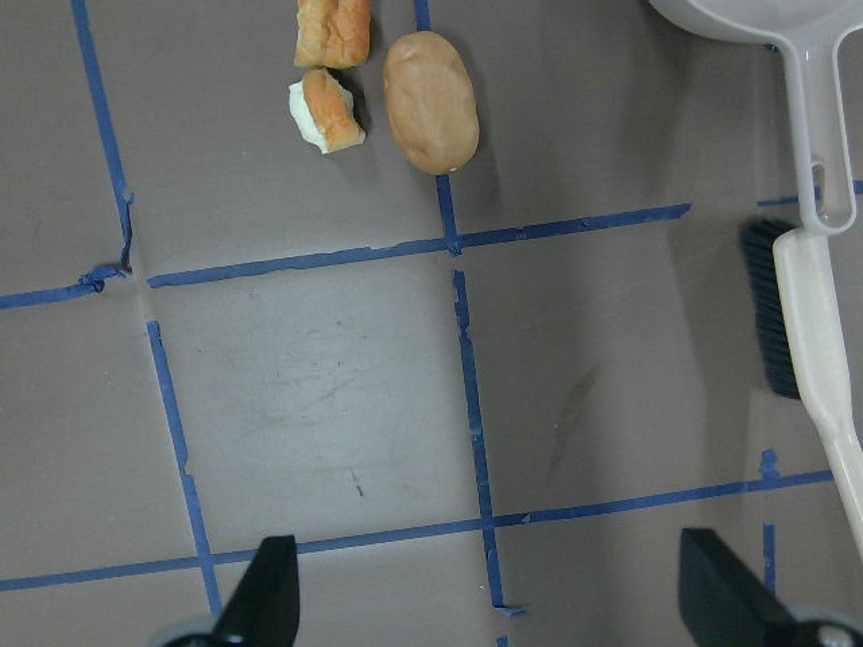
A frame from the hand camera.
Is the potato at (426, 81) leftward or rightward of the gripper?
left

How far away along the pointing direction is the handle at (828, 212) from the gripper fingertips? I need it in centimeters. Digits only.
25.3

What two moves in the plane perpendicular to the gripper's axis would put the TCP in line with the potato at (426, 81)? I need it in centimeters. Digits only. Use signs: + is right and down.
(-2.0, -18.5)

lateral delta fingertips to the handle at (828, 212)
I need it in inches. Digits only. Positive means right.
9.3

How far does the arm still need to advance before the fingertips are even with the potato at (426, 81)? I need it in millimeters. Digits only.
261

